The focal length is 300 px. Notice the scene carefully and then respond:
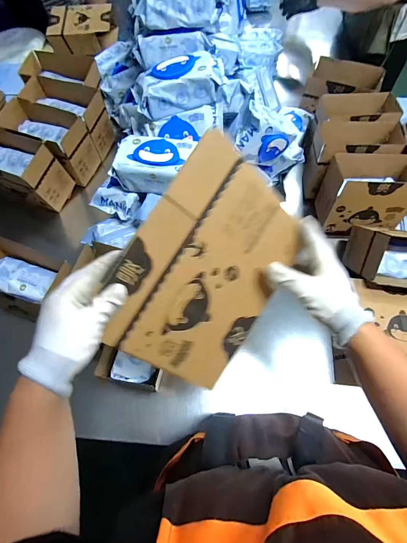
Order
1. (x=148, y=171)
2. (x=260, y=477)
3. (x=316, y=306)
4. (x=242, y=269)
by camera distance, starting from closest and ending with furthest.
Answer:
1. (x=260, y=477)
2. (x=316, y=306)
3. (x=242, y=269)
4. (x=148, y=171)

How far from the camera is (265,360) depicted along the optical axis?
2.527 feet

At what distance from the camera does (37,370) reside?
0.286m

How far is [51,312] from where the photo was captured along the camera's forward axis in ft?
1.002

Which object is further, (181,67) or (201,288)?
(181,67)

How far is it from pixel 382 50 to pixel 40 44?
4.775ft

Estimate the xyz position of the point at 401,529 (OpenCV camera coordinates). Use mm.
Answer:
(136, 177, 205)

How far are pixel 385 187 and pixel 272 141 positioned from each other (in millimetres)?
269

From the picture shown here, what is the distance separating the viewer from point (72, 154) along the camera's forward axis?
75.5 cm

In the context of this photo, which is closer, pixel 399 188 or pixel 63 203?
pixel 399 188

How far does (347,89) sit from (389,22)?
0.497 meters

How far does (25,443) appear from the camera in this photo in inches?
11.14

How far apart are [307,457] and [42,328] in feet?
1.086

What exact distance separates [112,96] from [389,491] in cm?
105.5

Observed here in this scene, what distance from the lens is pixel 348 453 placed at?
39.3 centimetres

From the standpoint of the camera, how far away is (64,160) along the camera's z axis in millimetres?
749

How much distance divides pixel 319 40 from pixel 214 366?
144.8 cm

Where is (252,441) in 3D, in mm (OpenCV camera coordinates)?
(64, 222, 390)

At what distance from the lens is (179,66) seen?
25.32 inches

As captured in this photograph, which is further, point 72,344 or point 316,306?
point 316,306

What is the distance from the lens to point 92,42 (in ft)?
3.452

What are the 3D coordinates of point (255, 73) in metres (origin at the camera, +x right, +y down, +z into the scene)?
(0.149, -0.566, 0.851)

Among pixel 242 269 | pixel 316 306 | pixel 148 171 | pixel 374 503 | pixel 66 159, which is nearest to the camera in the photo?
pixel 374 503
